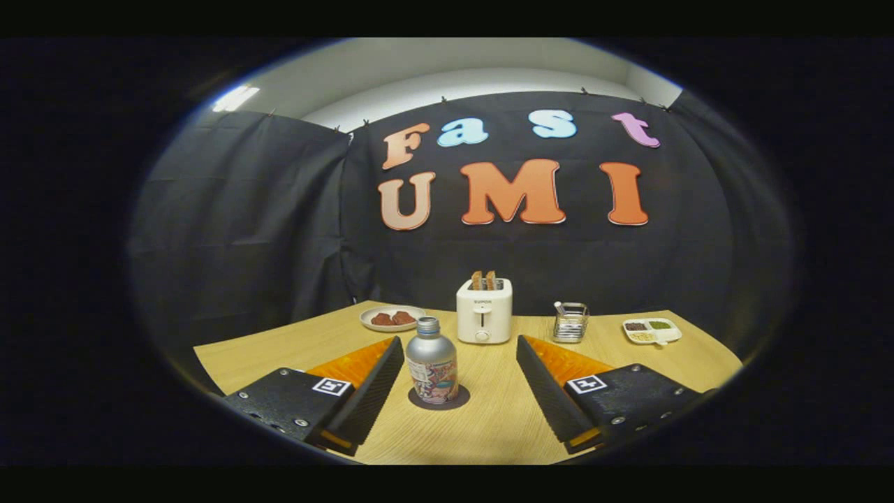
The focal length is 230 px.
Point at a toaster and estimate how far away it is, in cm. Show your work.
Pixel: (482, 304)
Opposite edges: (456, 311), (511, 311)
Span in the image = 511 - 456 = 55 px
True span ~ 13.0 cm
Depth = focal length * true span / span in the image = 230 * 13.0 / 55 = 54.4 cm
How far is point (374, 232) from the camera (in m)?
1.039
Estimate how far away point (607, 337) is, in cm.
46.0
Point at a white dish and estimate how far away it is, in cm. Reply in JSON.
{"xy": [389, 309], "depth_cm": 78.2}
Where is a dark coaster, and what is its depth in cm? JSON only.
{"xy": [457, 402], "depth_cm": 30.3}
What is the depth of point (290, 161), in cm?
76.6
